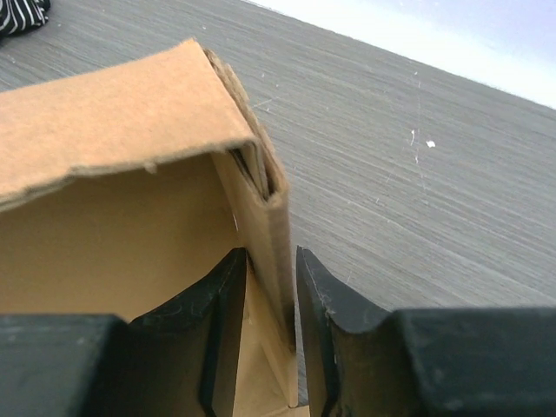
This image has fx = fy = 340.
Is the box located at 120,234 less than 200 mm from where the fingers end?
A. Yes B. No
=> A. Yes
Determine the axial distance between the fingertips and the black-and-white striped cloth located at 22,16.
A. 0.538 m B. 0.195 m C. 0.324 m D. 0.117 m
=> C. 0.324 m
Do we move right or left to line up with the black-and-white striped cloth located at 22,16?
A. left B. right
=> A. left
